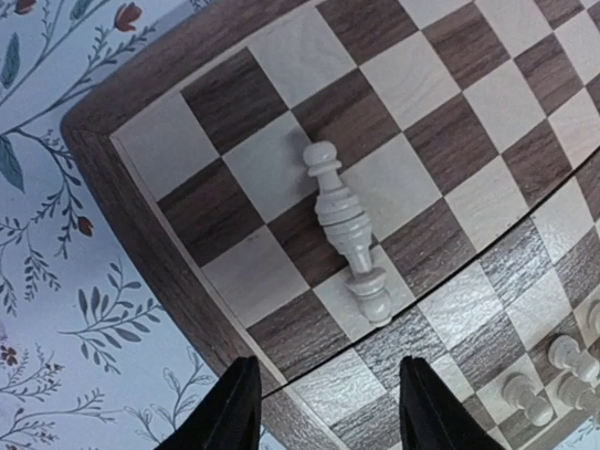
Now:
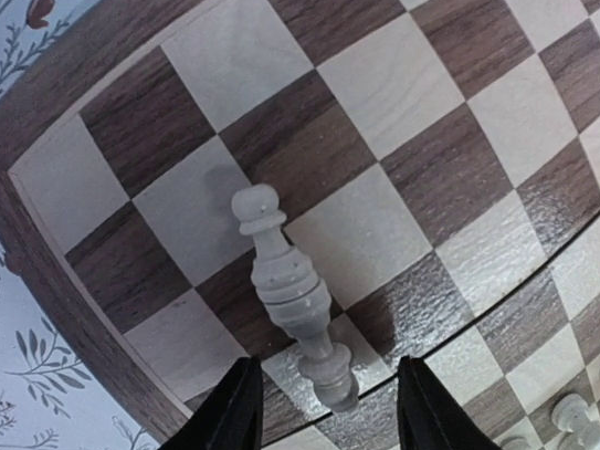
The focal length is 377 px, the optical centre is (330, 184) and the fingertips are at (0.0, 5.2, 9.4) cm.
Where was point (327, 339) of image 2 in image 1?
[368, 258]
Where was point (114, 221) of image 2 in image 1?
[205, 173]
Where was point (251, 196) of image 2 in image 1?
[317, 148]
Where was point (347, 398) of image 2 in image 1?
[383, 313]
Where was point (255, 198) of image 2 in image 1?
[321, 149]
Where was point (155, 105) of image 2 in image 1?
[243, 88]
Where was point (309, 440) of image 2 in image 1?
[349, 363]
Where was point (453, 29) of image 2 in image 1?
[452, 41]
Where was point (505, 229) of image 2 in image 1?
[495, 184]
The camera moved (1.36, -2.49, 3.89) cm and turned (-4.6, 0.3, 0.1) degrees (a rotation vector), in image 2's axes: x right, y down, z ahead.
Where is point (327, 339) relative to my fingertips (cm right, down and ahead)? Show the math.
Same point in image 1: (368, 258)
Lens distortion: small
Corrected for the turn = (368, 258) rotated by (4.6, -0.3, -0.1) degrees = (366, 227)
Disparity in y = 227 − 339 = -112 px
Pixels from centre = 227 − 184 = 43 px
Depth = (focal length × move down − pixels from centre × move ahead) / disparity = (377 × (-2.49) − 43 × 3.89) / (-112) = (-938.73 − 167.27) / (-112) = -1106 / (-112) = 9.9 cm
Right of the camera ≈ -0.1 cm
Down from the camera ≈ 4.3 cm
From the fingertips = (right, down, depth) − fingertips = (-0.1, 4.3, 9.9) − (0.0, 5.2, 9.4) = (-0.1, -0.9, 0.5) cm
Between the fingers? maybe
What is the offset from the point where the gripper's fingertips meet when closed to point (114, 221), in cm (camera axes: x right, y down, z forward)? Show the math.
Same point in image 1: (205, 173)
Lens distortion: too large to triangulate
Estimated depth ≈ 9.3 cm
Right of the camera ≈ -6.0 cm
Down from the camera ≈ 1.0 cm
From the fingertips = (right, down, depth) − fingertips = (-6.0, 1.0, 9.3) − (0.0, 5.2, 9.4) = (-6.0, -4.2, -0.1) cm
Between the fingers? no
